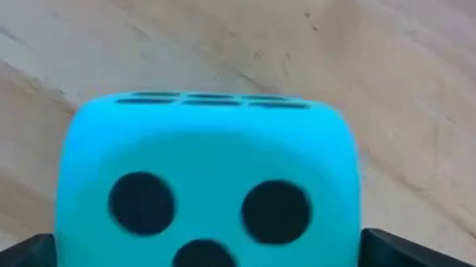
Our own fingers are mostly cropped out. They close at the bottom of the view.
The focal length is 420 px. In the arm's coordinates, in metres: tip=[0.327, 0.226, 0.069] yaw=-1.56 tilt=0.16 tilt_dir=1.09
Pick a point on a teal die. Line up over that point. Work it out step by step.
Teal die: pixel (206, 257)
Spot straight below the gripper: (219, 255)
Gap right in the image ≈ -0.003 m
Gap up in the image ≈ 0.000 m
Image right, in the arm's axes = (cos(yaw), sin(yaw)) = (cos(-1.56), sin(-1.56)) = (0.011, -1.000)
Image up, in the arm's axes = (-sin(yaw), cos(yaw)) = (1.000, 0.011)
Move = gap right · image right + gap up · image up = -0.003 · (0.011, -1.000) + 0.000 · (1.000, 0.011) = (0.000, 0.003) m
New position = tip + move = (0.327, 0.226) + (0.000, 0.003) = (0.327, 0.229) m
Length of the move = √(0.000² + 0.003²) = 0.003 m
Lined up already (within 0.02 m)? 0.003 < 0.02, so yes
